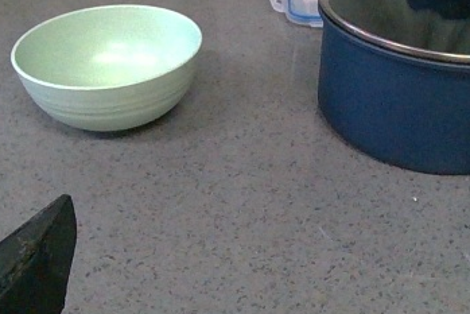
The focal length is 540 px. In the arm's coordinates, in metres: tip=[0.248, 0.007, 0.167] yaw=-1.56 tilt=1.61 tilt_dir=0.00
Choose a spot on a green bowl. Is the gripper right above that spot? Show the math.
Green bowl: at (108, 64)
Where the gripper would land: below the image
Gap right in the image ≈ -0.121 m
Gap up in the image ≈ 0.323 m
Image right, in the arm's axes = (cos(yaw), sin(yaw)) = (cos(-1.56), sin(-1.56)) = (0.011, -1.000)
Image up, in the arm's axes = (-sin(yaw), cos(yaw)) = (1.000, 0.011)
Move = gap right × image right + gap up × image up = -0.121 × (0.011, -1.000) + 0.323 × (1.000, 0.011) = (0.322, 0.125) m
Target = tip + move = (0.248, 0.007) + (0.322, 0.125) = (0.570, 0.132) m
Length of the move = √(0.322² + 0.125²) = 0.345 m
Lined up (within 0.02 m)? 0.345 ≥ 0.02, so no
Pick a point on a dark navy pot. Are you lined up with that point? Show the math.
Dark navy pot: at (443, 85)
Where the gripper would land: below the image
Gap right in the image ≈ 0.106 m
Gap up in the image ≈ 0.195 m
Image right, in the arm's axes = (cos(yaw), sin(yaw)) = (cos(-1.56), sin(-1.56)) = (0.011, -1.000)
Image up, in the arm's axes = (-sin(yaw), cos(yaw)) = (1.000, 0.011)
Move = gap right × image right + gap up × image up = 0.106 × (0.011, -1.000) + 0.195 × (1.000, 0.011) = (0.196, -0.104) m
Target = tip + move = (0.248, 0.007) + (0.196, -0.104) = (0.444, -0.097) m
Length of the move = √(0.196² + (-0.104)²) = 0.222 m
Lined up (within 0.02 m)? 0.222 ≥ 0.02, so no
